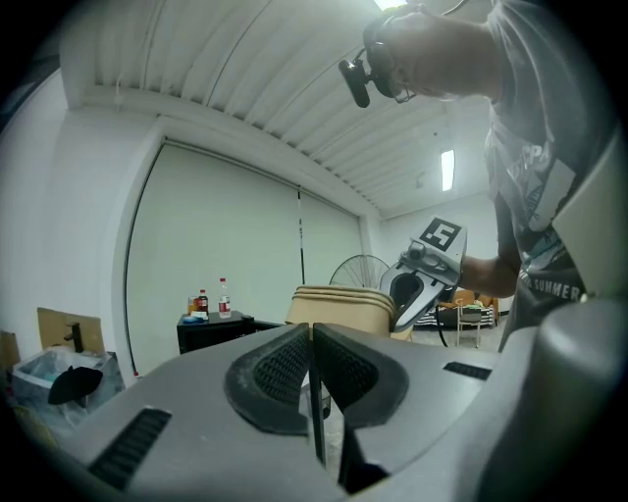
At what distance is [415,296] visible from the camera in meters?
0.179

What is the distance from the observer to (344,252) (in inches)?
92.40

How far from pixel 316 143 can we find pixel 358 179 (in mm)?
987

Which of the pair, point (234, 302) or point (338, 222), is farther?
point (338, 222)

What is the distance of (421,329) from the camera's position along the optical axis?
203.5 centimetres

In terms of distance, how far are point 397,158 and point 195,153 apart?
2.494 m

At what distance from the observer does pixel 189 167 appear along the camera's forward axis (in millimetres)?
1050

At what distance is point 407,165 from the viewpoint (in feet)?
6.044

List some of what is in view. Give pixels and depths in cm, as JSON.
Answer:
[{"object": "fridge", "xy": [212, 329], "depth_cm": 56.8}, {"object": "container", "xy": [338, 306], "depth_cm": 17.9}]

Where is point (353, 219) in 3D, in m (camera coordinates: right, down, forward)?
(0.799, -0.599, 2.779)

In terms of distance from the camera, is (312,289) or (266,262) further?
(266,262)

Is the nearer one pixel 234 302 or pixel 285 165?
pixel 234 302

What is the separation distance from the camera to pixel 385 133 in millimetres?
1396

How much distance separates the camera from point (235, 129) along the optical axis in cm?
115.0

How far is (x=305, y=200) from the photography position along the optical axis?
6.516ft

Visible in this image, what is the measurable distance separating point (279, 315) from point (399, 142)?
2492 millimetres

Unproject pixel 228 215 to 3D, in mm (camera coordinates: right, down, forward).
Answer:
(-783, -324, 1251)

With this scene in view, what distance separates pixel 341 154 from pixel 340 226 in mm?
1122
